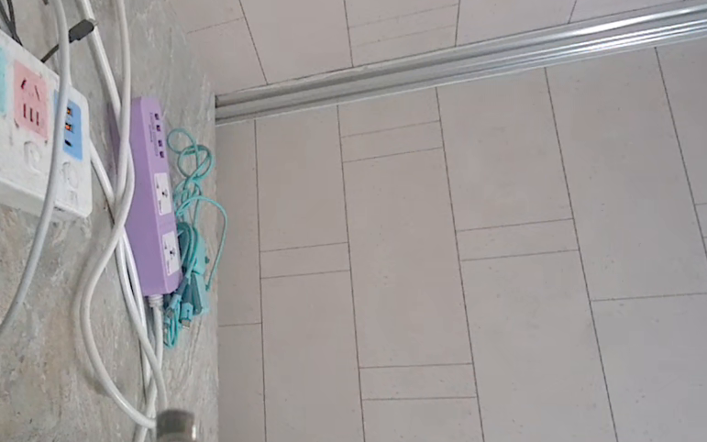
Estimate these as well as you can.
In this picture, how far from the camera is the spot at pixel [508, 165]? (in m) 0.891
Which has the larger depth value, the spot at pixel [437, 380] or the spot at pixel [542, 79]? spot at pixel [542, 79]
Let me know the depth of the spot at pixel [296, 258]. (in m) 0.870
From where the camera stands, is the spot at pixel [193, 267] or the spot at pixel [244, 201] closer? spot at pixel [193, 267]
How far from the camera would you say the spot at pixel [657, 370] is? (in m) 0.798
